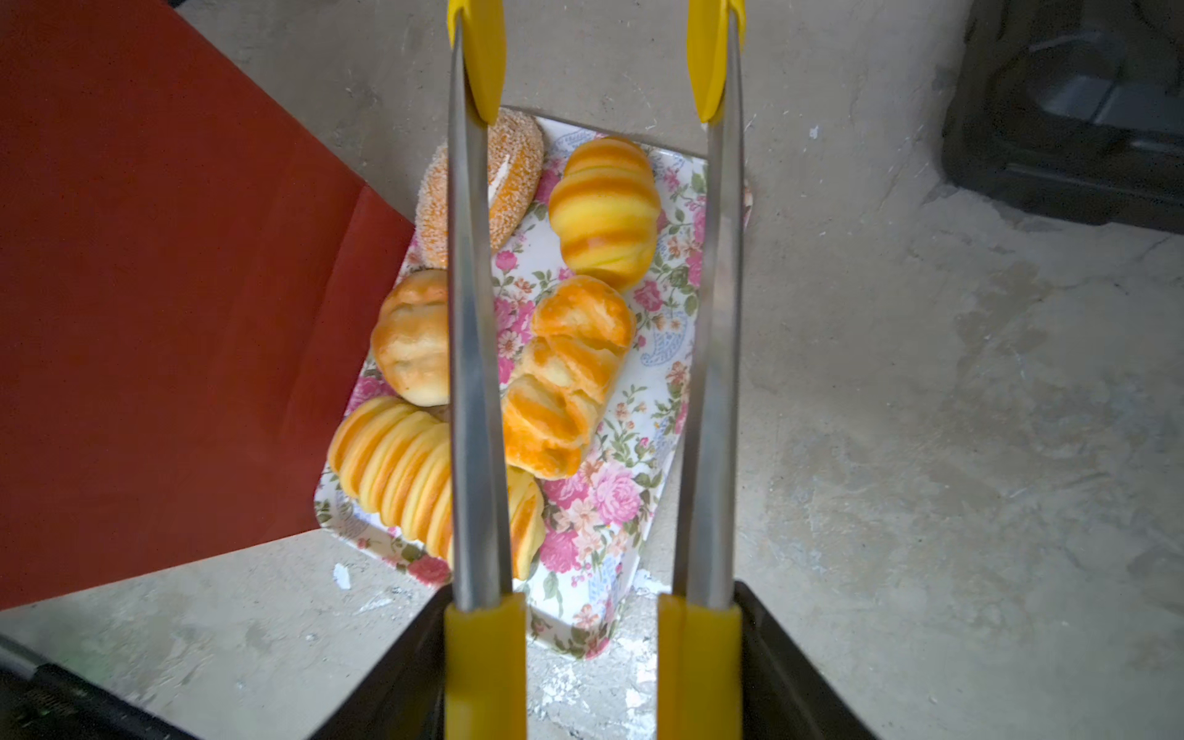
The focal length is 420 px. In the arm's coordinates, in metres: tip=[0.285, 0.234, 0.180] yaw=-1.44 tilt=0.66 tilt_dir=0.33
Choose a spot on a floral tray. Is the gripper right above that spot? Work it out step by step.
Floral tray: at (598, 512)
Spot straight below the gripper: (632, 507)
Offset right in the picture ≈ -0.022 m
Offset up in the picture ≈ -0.003 m
Picture right, in the arm's axes = (cos(yaw), sin(yaw)) = (cos(-1.44), sin(-1.44)) = (0.130, -0.991)
Picture up, in the arm's axes = (-sin(yaw), cos(yaw)) = (0.991, 0.130)
Move = offset right * picture right + offset up * picture up = -0.022 * (0.130, -0.991) + (-0.003) * (0.991, 0.130) = (-0.006, 0.021) m
Target = tip + move = (0.285, 0.234) + (-0.006, 0.021) = (0.279, 0.255) m
Length of the move = sqrt((-0.006)^2 + 0.021^2) = 0.022 m
Lined up (within 0.02 m)? 0.022 >= 0.02, so no
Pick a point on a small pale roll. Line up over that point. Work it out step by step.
Small pale roll: at (515, 137)
Spot straight below the gripper: (632, 507)
Offset right in the picture ≈ -0.070 m
Offset up in the picture ≈ 0.215 m
Picture right, in the arm's axes = (cos(yaw), sin(yaw)) = (cos(-1.44), sin(-1.44)) = (0.130, -0.991)
Picture up, in the arm's axes = (-sin(yaw), cos(yaw)) = (0.991, 0.130)
Move = offset right * picture right + offset up * picture up = -0.070 * (0.130, -0.991) + 0.215 * (0.991, 0.130) = (0.204, 0.097) m
Target = tip + move = (0.285, 0.234) + (0.204, 0.097) = (0.489, 0.331) m
Length of the move = sqrt(0.204^2 + 0.097^2) = 0.226 m
Lined up before the move (within 0.02 m)? 0.226 >= 0.02, so no
